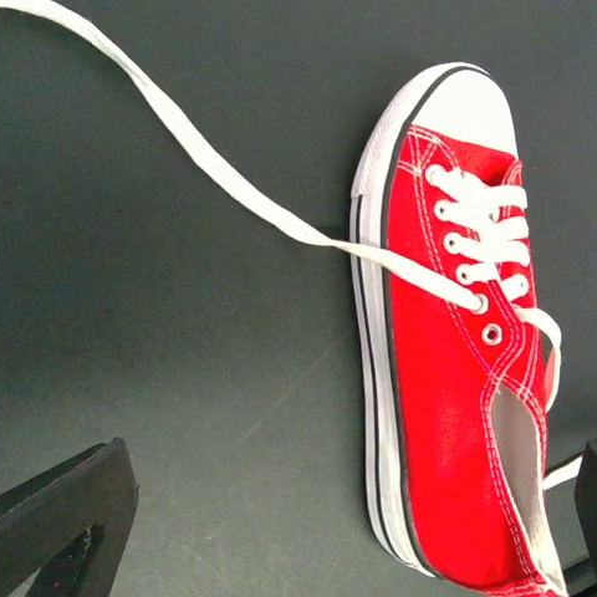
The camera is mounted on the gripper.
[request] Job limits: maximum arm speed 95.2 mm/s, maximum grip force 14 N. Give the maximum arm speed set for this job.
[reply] 95.2 mm/s
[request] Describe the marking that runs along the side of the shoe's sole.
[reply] thin dark stripes on white
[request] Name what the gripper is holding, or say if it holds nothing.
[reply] nothing visible between the jaws
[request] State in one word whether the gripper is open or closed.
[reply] open
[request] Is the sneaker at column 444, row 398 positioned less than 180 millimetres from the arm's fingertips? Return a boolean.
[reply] True
